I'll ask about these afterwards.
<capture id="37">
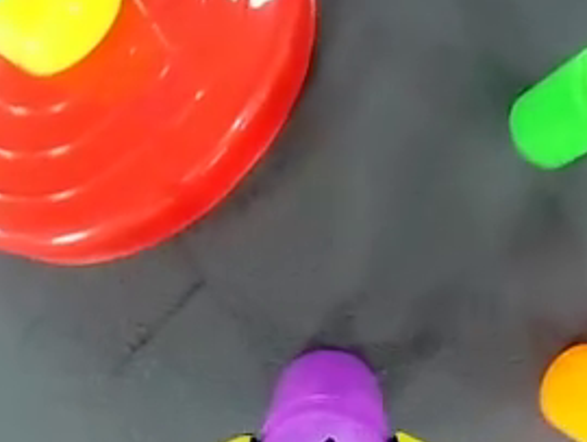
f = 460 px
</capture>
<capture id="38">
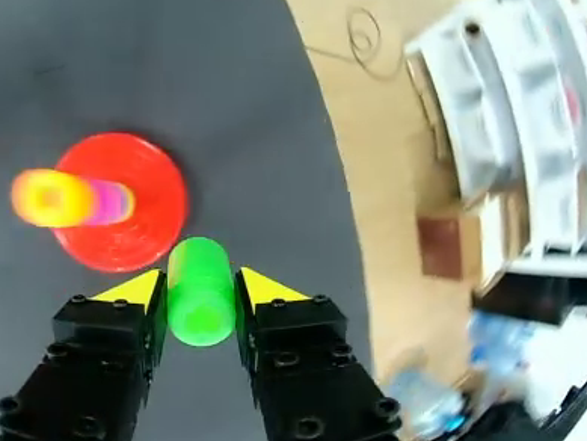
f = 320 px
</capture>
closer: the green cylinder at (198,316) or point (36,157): the green cylinder at (198,316)
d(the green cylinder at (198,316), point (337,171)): 39.0 cm
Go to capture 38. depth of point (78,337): 7.8 cm
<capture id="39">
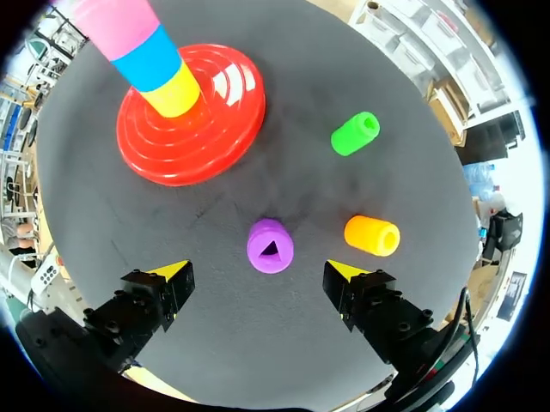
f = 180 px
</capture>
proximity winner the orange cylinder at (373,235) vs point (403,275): the orange cylinder at (373,235)
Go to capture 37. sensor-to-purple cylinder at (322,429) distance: 9.9 cm
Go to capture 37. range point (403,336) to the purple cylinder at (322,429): 5.6 cm
